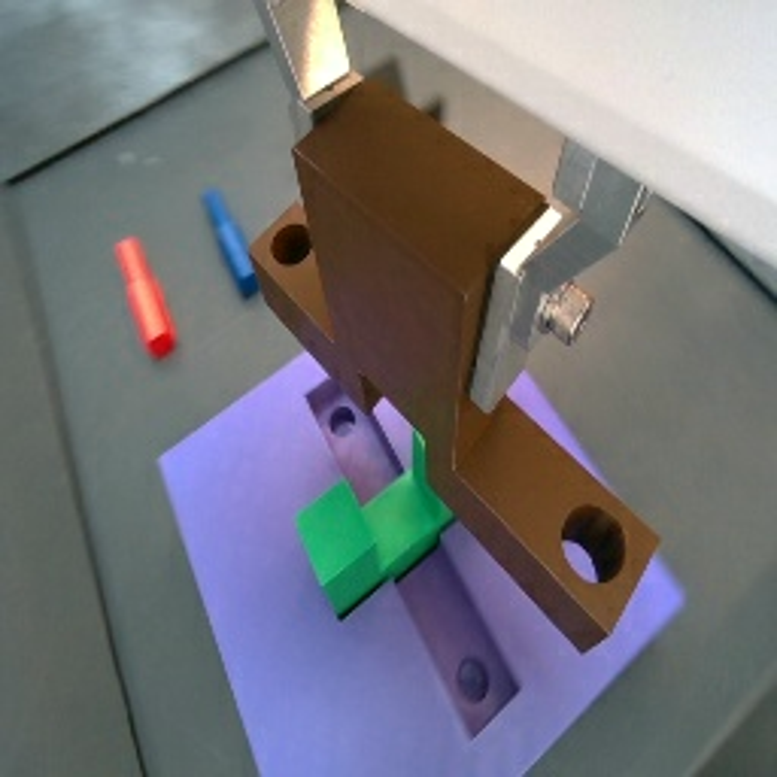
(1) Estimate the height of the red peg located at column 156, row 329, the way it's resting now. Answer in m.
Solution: 0.020 m
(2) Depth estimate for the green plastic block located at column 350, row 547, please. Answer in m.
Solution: 0.228 m
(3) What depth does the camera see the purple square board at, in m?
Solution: 0.254 m
